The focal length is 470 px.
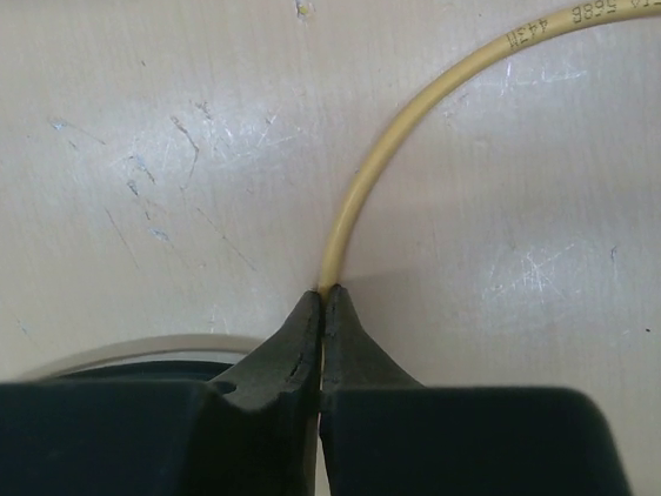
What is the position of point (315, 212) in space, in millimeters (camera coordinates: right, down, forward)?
(-4, -11, 144)

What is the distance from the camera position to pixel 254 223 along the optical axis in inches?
5.78

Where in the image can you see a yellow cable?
(435, 87)

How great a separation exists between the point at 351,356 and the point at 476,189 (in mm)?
70

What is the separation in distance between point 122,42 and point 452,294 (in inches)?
4.95

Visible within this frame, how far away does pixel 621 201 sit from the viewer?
132 millimetres

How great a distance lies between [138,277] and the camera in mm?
156

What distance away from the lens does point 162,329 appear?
159 millimetres

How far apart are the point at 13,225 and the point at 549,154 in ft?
0.57

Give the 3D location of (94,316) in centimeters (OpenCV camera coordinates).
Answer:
(-8.1, 2.4, 16.2)

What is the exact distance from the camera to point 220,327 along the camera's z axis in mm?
156

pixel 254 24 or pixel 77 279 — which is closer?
pixel 254 24

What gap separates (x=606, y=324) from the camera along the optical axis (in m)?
0.14

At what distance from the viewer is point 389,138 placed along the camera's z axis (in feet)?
0.44

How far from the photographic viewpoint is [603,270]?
0.14 metres

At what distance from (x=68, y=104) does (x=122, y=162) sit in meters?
0.02
